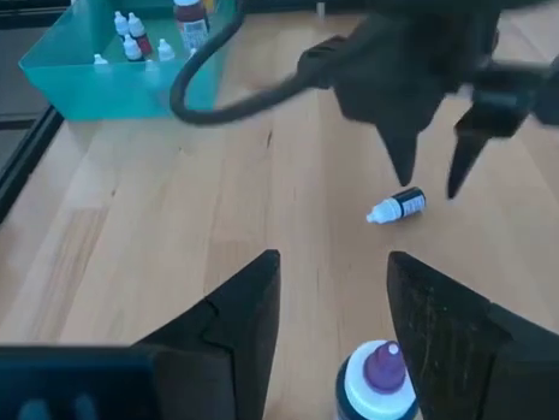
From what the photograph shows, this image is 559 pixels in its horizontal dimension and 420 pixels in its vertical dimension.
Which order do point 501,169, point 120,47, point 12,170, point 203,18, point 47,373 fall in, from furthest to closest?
1. point 120,47
2. point 203,18
3. point 12,170
4. point 501,169
5. point 47,373

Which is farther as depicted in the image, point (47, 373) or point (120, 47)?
point (120, 47)

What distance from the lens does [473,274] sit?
0.272 metres

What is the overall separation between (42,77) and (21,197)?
0.399ft

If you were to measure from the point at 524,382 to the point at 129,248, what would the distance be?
0.999 feet

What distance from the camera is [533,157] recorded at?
34.1cm

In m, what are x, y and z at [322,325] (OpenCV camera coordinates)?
(0.029, 0.076, 0.258)

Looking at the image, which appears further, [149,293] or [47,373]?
[149,293]

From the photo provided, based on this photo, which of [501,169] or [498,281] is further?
[501,169]

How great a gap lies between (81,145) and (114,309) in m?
0.204

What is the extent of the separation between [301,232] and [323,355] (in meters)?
0.098

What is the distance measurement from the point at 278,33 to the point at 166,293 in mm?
398

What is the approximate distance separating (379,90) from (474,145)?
0.087 metres

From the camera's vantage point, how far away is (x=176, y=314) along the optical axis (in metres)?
0.273

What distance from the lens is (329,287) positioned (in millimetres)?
276

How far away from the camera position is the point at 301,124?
15.68 inches

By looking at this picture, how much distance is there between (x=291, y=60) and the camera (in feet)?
1.579

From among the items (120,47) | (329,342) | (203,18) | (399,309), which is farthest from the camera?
(120,47)

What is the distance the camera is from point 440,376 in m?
0.074

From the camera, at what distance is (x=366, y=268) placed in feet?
0.927

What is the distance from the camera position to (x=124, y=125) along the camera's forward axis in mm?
421

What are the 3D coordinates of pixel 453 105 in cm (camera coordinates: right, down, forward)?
(18.3, -11.0, 40.0)

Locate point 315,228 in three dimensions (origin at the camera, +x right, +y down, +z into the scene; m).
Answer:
(0.029, 0.014, 0.311)
